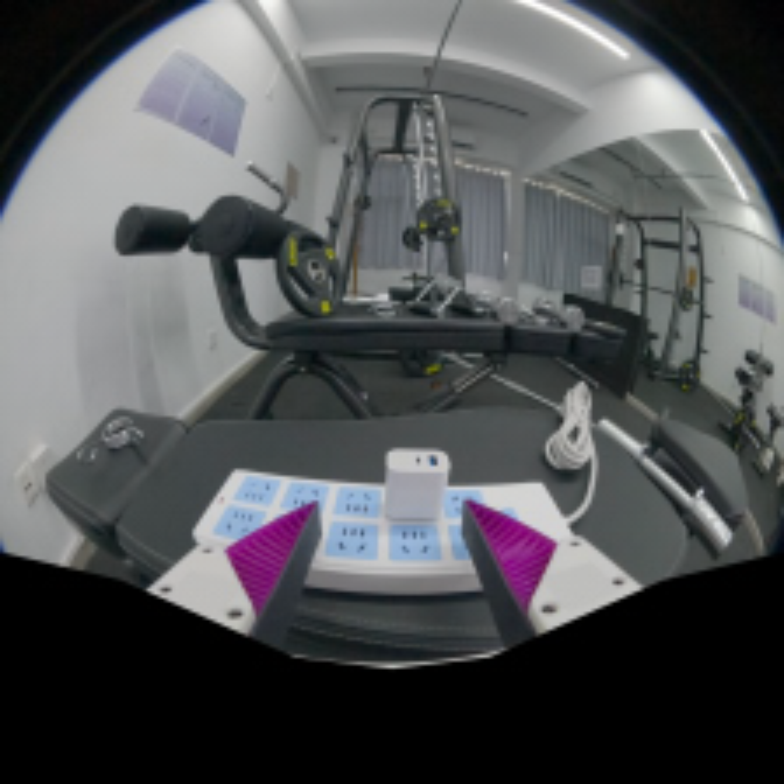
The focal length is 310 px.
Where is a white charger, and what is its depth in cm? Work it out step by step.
Location: (418, 481)
Edge pixels: (386, 484), (446, 484)
Size in pixels = 446 - 386 = 60 px
Physical size ≈ 4.2 cm
Depth = focal length × physical size / size in pixels = 310 × 4.2 / 60 = 21.7 cm
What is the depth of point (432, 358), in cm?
203.6
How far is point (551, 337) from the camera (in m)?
0.811
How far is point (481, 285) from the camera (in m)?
4.380
